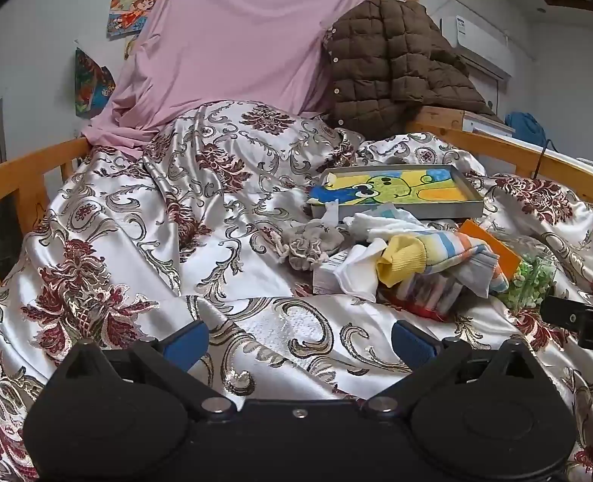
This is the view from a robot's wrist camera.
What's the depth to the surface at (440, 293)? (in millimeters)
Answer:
272 millimeters
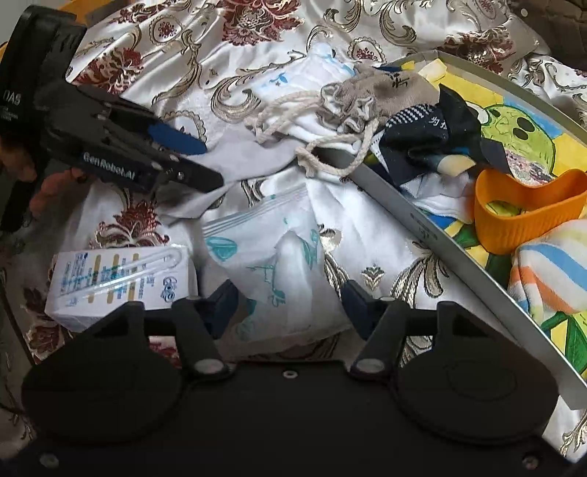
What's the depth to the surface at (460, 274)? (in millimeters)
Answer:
137 millimeters
